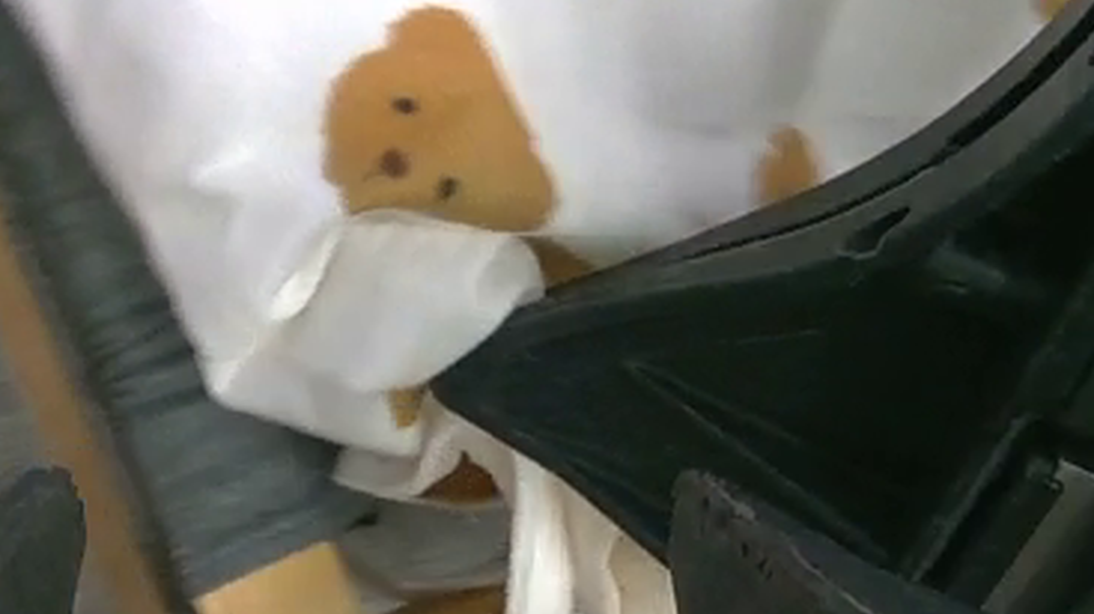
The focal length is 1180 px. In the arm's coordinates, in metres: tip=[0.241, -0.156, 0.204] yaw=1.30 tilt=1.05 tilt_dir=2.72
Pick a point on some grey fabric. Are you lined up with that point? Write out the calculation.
Grey fabric: at (234, 490)
Spot straight below the gripper: (253, 522)
Gap right in the image ~ -0.004 m
Gap up in the image ~ 0.007 m
Image right, in the arm's axes = (cos(yaw), sin(yaw)) = (cos(1.30), sin(1.30)) = (0.267, 0.964)
Image up, in the arm's axes = (-sin(yaw), cos(yaw)) = (-0.964, 0.267)
Move = gap right * image right + gap up * image up = -0.004 * (0.267, 0.964) + 0.007 * (-0.964, 0.267) = (-0.008, -0.002) m
New position = tip + move = (0.241, -0.156) + (-0.008, -0.002) = (0.233, -0.158) m
Length of the move = sqrt((-0.008)**2 + (-0.002)**2) = 0.008 m
Lined up (within 0.02 m)? 0.008 < 0.02, so yes
